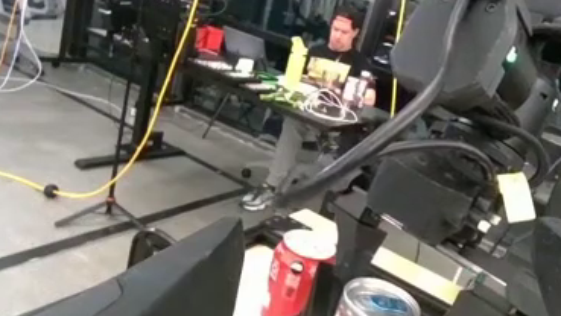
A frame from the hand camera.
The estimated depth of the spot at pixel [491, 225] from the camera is 0.276 metres.
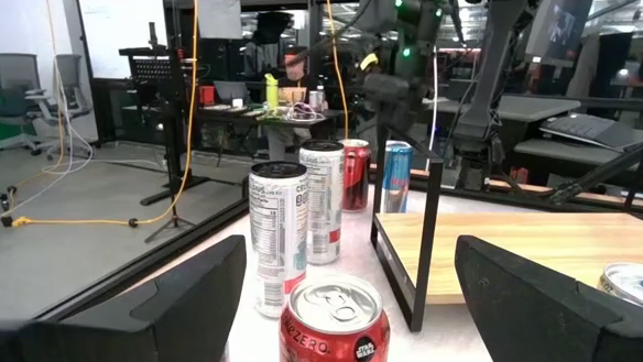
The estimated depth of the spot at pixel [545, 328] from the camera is 0.070 metres.
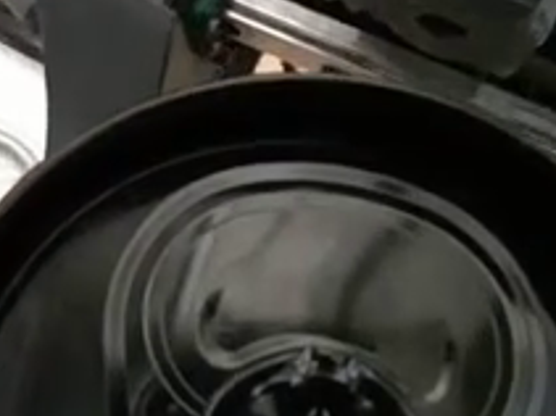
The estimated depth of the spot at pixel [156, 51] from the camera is 0.116 metres.
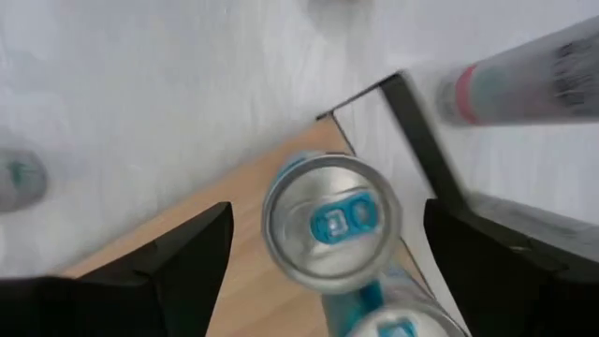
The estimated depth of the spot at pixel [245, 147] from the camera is 0.284 metres.
